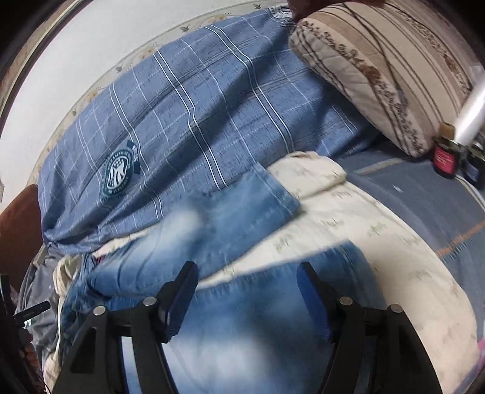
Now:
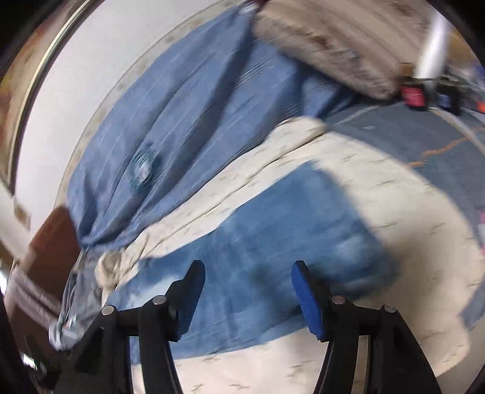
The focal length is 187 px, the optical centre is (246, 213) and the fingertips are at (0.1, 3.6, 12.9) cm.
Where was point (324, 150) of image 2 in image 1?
[347, 208]
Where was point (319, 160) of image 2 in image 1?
[344, 222]
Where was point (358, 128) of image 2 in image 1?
[382, 186]
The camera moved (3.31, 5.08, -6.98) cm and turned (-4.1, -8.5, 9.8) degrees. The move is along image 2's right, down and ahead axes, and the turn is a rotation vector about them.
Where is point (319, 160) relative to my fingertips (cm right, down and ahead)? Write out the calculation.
Match in image 1: (344, 222)
Lens distortion: noticeable, but triangulation still works here
Without the rotation = (344, 222) rotated by (4.1, 8.5, -9.8) degrees = (382, 188)
Shift in x = 382 - 319 = 63 px
Pixels from centre = 382 - 246 = 136 px
Depth = (focal length × move right - pixels from centre × move ahead) / shift = (187 × 3.31 - 136 × (-6.98)) / 63 = (618.97 - (-949.28)) / 63 = 1568.25 / 63 = 24.9 cm
Right of the camera ≈ 10.6 cm
Down from the camera ≈ -7.7 cm
Offset = (right, down, depth) - fingertips = (10.6, -7.7, 24.9) - (0.1, 3.6, 12.9) = (10.5, -11.3, 12.0) cm
Would the fingertips close on that exact spot? no
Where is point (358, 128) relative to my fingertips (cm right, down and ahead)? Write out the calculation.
Match in image 1: (382, 186)
Lens distortion: too large to triangulate
Depth by eye ≈ 23.5 cm
Right of the camera ≈ 17.8 cm
Down from the camera ≈ -13.5 cm
Offset = (right, down, depth) - fingertips = (17.8, -13.5, 23.5) - (0.1, 3.6, 12.9) = (17.7, -17.1, 10.6) cm
Would the fingertips close on that exact spot? no
